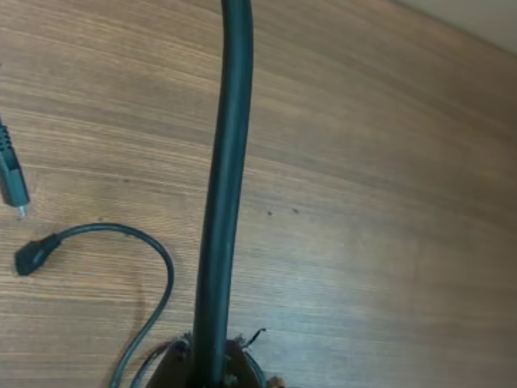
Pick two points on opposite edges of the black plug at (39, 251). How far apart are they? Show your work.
Real size ≈ 3.9 cm
Endpoints: (16, 267), (57, 240)
Size in pixels = √((57 - 16)² + (267 - 240)²) = 49 px
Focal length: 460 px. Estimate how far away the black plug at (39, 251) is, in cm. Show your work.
Depth = focal length × real size / size in pixels = 460 × 3.9 / 49 = 36.6 cm
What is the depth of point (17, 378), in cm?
36.2
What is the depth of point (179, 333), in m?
0.42
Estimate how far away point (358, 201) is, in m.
0.52
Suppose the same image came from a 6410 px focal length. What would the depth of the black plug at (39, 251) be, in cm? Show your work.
Depth = focal length × real size / size in pixels = 6410 × 3.9 / 49 = 510.2 cm
